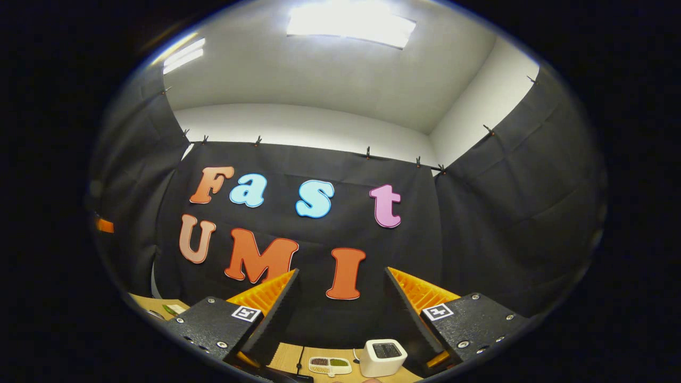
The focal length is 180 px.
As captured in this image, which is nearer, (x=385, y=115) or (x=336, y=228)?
(x=336, y=228)

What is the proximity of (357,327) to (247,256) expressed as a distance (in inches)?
22.94

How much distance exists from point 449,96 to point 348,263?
95.43 inches

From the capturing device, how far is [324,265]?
0.67 m

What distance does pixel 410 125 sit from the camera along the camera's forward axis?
2.16 meters

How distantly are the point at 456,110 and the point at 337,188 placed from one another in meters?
2.07

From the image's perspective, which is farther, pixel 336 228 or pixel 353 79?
pixel 353 79

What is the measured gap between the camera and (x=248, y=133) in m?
1.64

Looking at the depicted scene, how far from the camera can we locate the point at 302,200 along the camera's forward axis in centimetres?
75.4

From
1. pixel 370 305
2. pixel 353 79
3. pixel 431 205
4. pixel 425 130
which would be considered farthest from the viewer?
pixel 425 130

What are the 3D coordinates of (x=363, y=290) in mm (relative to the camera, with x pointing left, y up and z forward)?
(-107, -391, 658)

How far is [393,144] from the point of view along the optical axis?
202.6 centimetres

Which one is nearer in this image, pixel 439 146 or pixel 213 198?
pixel 213 198

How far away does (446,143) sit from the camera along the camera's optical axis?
1789 mm

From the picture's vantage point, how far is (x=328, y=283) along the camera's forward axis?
2.113 feet

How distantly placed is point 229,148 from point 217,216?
46.0 cm

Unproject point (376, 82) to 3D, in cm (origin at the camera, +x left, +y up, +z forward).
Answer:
(-45.5, 166.2, 150.5)

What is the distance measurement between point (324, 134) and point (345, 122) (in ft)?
1.32

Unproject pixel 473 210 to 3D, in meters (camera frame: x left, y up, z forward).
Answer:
(-0.723, -0.013, 0.734)

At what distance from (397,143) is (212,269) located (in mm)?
2365

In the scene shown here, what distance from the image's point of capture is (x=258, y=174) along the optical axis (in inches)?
30.66

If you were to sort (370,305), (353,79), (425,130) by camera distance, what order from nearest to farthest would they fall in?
(370,305) < (353,79) < (425,130)

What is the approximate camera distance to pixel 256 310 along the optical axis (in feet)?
0.22
